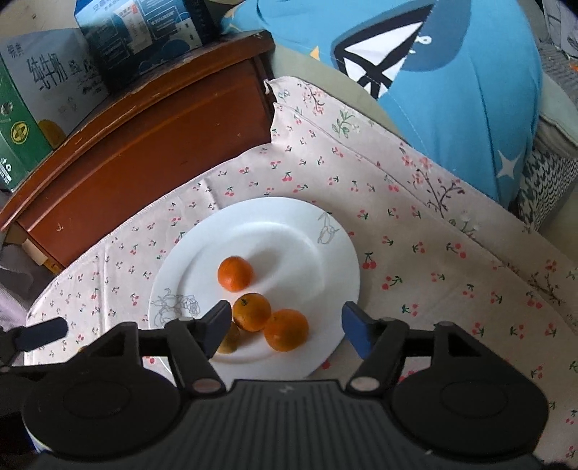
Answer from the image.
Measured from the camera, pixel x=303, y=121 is 29.9 cm away.
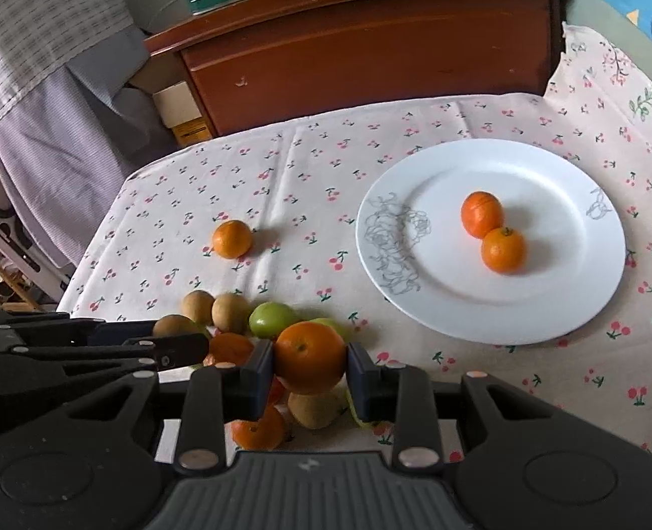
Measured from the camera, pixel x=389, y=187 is 30.0 cm away.
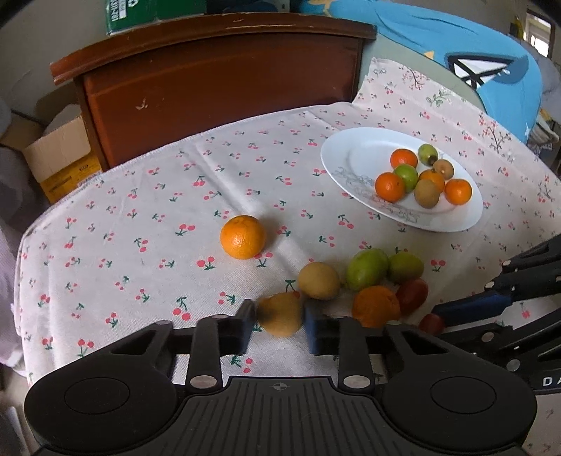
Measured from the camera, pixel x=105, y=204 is 23.7 cm away.
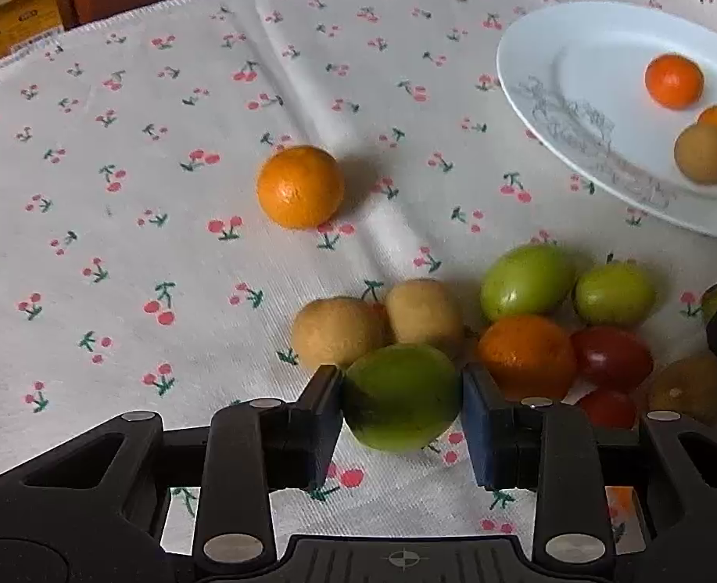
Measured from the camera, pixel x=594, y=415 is 16.6 cm away.
